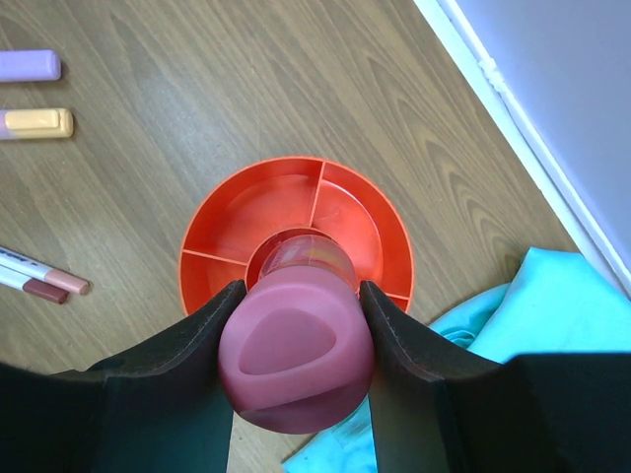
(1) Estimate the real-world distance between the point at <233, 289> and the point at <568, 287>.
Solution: approx. 30.9 centimeters
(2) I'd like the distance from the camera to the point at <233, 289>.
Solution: approx. 13.3 centimeters
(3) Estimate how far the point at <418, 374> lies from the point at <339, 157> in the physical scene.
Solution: approx. 29.9 centimeters
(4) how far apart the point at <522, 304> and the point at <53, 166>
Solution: approx. 40.9 centimeters
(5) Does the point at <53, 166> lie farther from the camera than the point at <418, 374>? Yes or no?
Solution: yes
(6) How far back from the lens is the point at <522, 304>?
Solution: approx. 31.7 centimeters
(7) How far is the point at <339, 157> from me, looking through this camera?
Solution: approx. 34.4 centimeters
